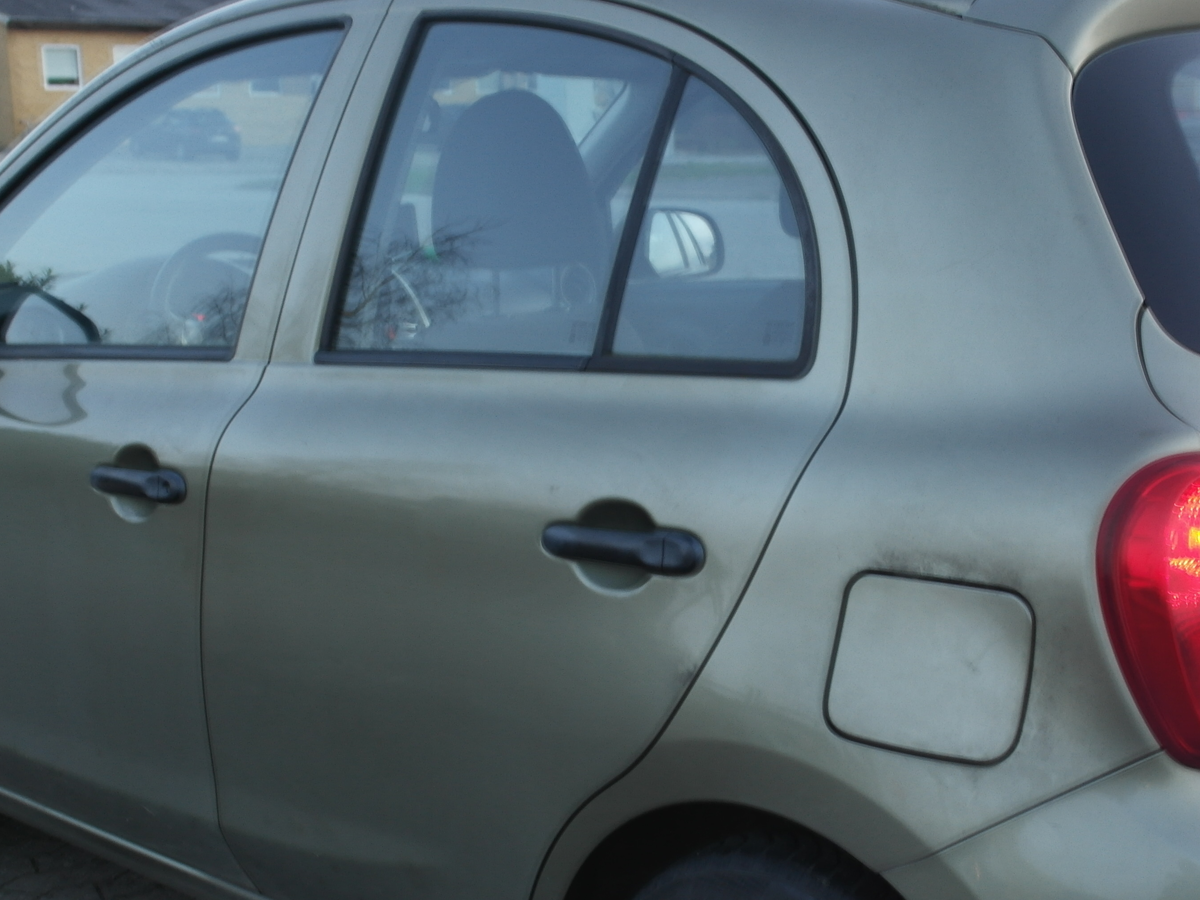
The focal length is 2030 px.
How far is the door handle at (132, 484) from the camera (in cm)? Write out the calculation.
Edges: (90, 481), (186, 487)
Real size: about 12.9 cm
Size in the image = sqrt((186 - 90)^2 + (487 - 481)^2) = 96 px
Depth = focal length * real size / size in the image = 2030 * 12.9 / 96 = 272.8 cm
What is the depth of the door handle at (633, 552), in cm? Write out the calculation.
Edges: (541, 540), (706, 553)
Real size: about 16.7 cm
Size in the image = sqrt((706 - 541)^2 + (553 - 540)^2) = 166 px
Depth = focal length * real size / size in the image = 2030 * 16.7 / 166 = 204.2 cm
